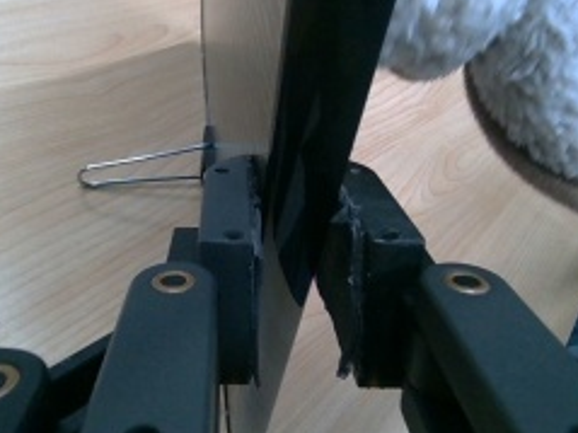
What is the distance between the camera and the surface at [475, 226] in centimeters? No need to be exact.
Close to 40 cm.

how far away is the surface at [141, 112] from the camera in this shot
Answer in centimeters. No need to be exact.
Close to 32 cm.

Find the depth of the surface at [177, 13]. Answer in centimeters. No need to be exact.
Somewhere near 40 cm.

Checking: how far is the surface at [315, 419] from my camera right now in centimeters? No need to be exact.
Close to 25 cm.

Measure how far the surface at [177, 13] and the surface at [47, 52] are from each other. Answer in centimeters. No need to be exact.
They're about 12 cm apart.

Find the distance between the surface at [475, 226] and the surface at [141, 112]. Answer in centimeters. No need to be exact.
The distance is about 25 cm.

